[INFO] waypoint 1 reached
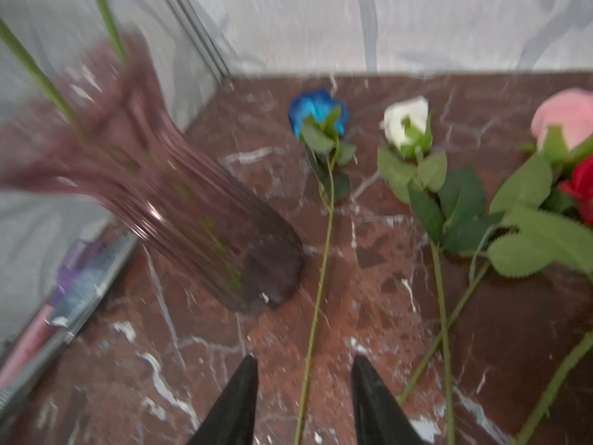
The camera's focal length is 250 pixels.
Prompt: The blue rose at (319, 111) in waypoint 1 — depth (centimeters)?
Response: 31.2cm or so.

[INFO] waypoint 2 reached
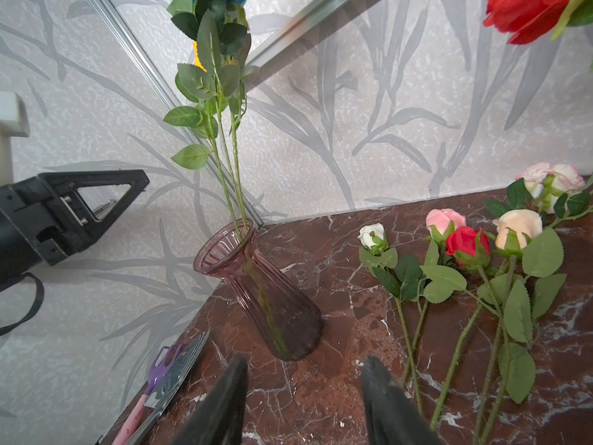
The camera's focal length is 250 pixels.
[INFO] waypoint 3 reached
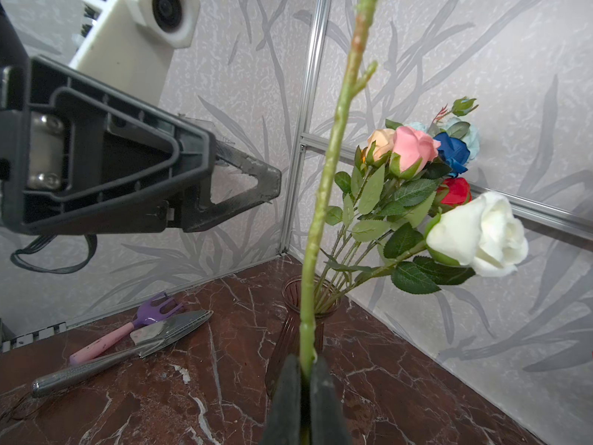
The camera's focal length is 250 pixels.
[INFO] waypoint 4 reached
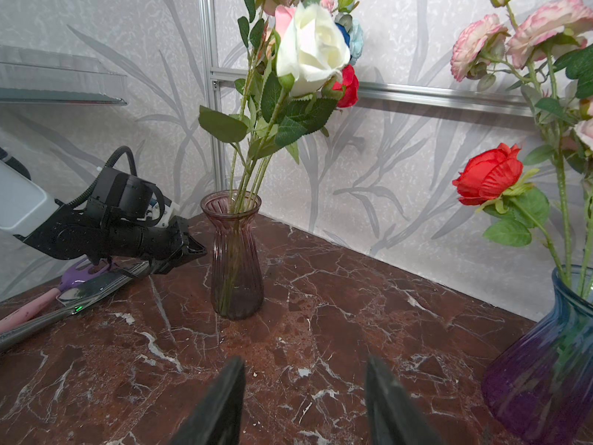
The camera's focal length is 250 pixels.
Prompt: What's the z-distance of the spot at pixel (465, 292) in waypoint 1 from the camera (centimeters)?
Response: That's 20.1cm.

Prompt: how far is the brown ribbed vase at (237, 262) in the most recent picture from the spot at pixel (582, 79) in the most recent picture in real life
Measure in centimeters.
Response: I'd say 50.4cm.

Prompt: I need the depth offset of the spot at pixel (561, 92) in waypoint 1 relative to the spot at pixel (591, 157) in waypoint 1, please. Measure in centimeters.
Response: 7.7cm more distance.

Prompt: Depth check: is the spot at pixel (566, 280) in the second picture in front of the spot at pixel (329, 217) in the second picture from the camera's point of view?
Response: Yep.

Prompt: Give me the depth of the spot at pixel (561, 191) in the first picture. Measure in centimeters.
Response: Estimated at 19.0cm.

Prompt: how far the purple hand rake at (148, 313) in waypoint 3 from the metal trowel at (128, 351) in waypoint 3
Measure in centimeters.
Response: About 8.8cm, straight-line.

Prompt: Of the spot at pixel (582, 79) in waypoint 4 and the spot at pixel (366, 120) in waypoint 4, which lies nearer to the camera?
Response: The spot at pixel (582, 79) in waypoint 4, I think.

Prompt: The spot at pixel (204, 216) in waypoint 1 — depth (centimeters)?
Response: Approximately 17.0cm.

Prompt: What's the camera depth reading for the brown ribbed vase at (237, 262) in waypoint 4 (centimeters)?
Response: Depth: 43.8cm.

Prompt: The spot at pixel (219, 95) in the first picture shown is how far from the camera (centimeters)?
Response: Depth: 55.2cm.

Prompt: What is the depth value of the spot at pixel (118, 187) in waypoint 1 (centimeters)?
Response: Maybe 12.7cm.

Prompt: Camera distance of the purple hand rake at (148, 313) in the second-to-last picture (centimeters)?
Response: 55.4cm.

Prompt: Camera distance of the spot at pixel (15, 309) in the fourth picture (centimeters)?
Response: I'd say 47.4cm.

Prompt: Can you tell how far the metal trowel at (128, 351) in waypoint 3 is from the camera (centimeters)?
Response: It's about 47.6cm away.

